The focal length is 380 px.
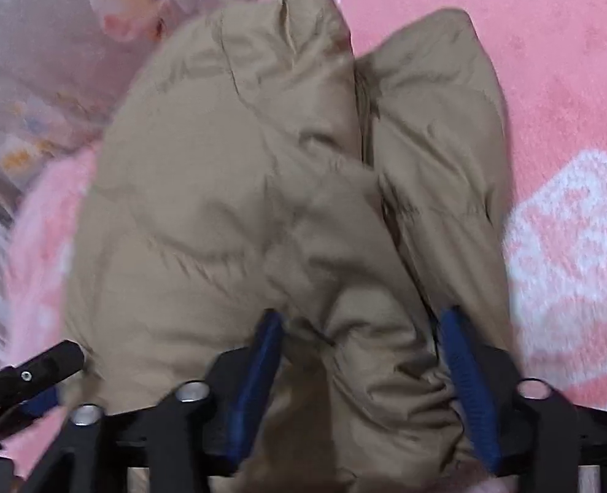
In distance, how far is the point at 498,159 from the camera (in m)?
0.14

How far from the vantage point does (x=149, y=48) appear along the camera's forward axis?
64.5 centimetres

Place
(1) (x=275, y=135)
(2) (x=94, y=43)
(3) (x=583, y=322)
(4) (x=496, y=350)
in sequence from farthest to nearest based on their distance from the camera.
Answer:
(2) (x=94, y=43), (1) (x=275, y=135), (3) (x=583, y=322), (4) (x=496, y=350)

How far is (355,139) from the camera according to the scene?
0.486 feet

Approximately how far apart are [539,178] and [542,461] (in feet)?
0.45

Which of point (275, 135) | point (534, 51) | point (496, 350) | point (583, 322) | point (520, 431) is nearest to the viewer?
point (520, 431)

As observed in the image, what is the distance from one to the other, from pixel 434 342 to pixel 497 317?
0.02 meters

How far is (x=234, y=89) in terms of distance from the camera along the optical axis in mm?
171

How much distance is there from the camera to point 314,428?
12.1cm

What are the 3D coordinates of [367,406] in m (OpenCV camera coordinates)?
(0.019, 0.052, 0.116)

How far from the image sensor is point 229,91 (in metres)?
0.17

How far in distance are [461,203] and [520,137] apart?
6.7 cm

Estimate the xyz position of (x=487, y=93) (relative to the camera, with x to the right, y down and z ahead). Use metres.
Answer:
(0.085, -0.073, 0.155)

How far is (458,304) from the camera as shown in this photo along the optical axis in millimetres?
120

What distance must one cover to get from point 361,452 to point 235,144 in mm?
125

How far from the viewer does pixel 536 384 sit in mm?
68

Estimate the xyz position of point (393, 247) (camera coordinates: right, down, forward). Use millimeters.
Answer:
(31, 0, 128)

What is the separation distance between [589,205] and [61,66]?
88.6 cm

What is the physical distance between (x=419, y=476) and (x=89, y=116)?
950 millimetres

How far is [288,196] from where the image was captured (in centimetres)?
13.4

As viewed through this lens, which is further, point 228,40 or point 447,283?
point 228,40

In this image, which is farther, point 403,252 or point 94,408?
point 403,252

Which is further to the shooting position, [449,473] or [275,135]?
[275,135]
